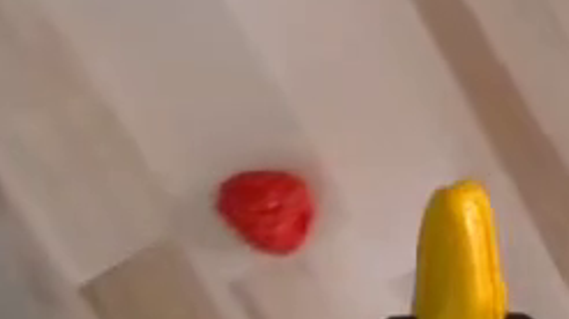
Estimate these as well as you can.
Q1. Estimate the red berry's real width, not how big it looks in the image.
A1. Around 2.5 cm

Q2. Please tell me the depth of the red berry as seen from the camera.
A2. Around 19.9 cm

